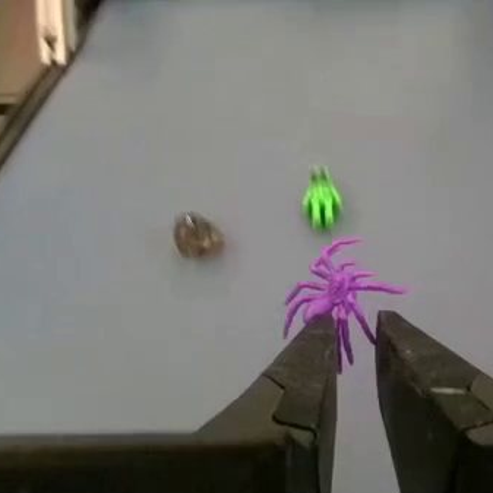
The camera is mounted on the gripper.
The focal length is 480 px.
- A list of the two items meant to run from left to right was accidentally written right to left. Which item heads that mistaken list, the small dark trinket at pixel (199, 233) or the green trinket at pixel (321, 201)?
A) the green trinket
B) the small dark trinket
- A
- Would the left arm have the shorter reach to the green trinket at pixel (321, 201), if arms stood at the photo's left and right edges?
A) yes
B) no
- B
